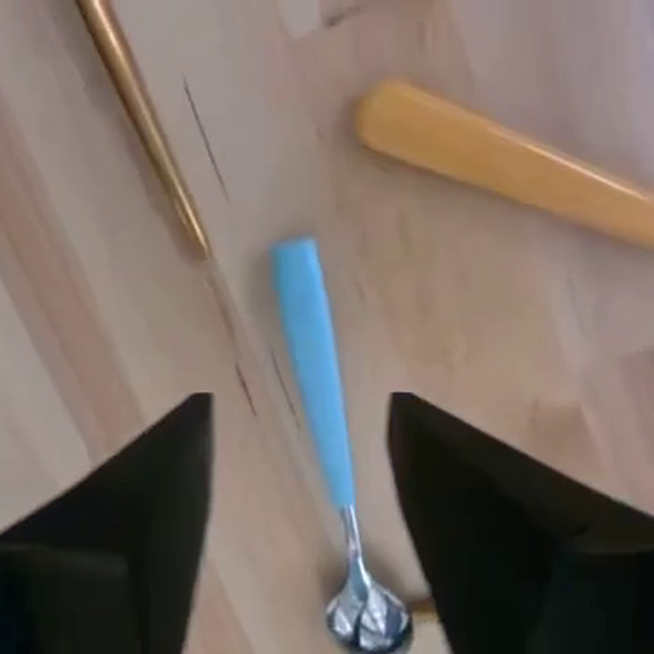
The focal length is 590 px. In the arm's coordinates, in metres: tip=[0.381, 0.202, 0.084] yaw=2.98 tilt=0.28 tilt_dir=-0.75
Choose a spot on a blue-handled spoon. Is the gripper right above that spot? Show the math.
Blue-handled spoon: pixel (317, 389)
Spot straight below the gripper: (352, 327)
Offset right in the picture ≈ -0.010 m
Offset up in the picture ≈ -0.020 m
Picture right, in the arm's axes = (cos(yaw), sin(yaw)) = (cos(2.98), sin(2.98)) = (-0.987, 0.161)
Picture up, in the arm's axes = (-sin(yaw), cos(yaw)) = (-0.161, -0.987)
Move = offset right · picture right + offset up · picture up = -0.010 · (-0.987, 0.161) + (-0.020) · (-0.161, -0.987) = (0.013, 0.018) m
Target = tip + move = (0.381, 0.202) + (0.013, 0.018) = (0.394, 0.220) m
Length of the move = √(0.013² + 0.018²) = 0.022 m
Lined up (within 0.02 m)? 0.022 ≥ 0.02, so no
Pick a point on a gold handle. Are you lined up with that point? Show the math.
Gold handle: pixel (144, 128)
Spot straight below the gripper: (352, 327)
Offset right in the picture ≈ -0.065 m
Offset up in the picture ≈ 0.060 m
Picture right, in the arm's axes = (cos(yaw), sin(yaw)) = (cos(2.98), sin(2.98)) = (-0.987, 0.161)
Picture up, in the arm's axes = (-sin(yaw), cos(yaw)) = (-0.161, -0.987)
Move = offset right · picture right + offset up · picture up = -0.065 · (-0.987, 0.161) + 0.060 · (-0.161, -0.987) = (0.054, -0.070) m
Target = tip + move = (0.381, 0.202) + (0.054, -0.070) = (0.435, 0.132) m
Length of the move = √(0.054² + (-0.070)²) = 0.088 m
Lined up (within 0.02 m)? 0.088 ≥ 0.02, so no
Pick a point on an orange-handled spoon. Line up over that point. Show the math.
Orange-handled spoon: pixel (535, 173)
Spot straight below the gripper: (352, 327)
Offset right in the picture ≈ 0.049 m
Offset up in the picture ≈ 0.047 m
Picture right, in the arm's axes = (cos(yaw), sin(yaw)) = (cos(2.98), sin(2.98)) = (-0.987, 0.161)
Picture up, in the arm's axes = (-sin(yaw), cos(yaw)) = (-0.161, -0.987)
Move = offset right · picture right + offset up · picture up = 0.049 · (-0.987, 0.161) + 0.047 · (-0.161, -0.987) = (-0.056, -0.038) m
Target = tip + move = (0.381, 0.202) + (-0.056, -0.038) = (0.325, 0.164) m
Length of the move = √((-0.056)² + (-0.038)²) = 0.068 m
Already lined up (within 0.02 m)? 0.068 ≥ 0.02, so no
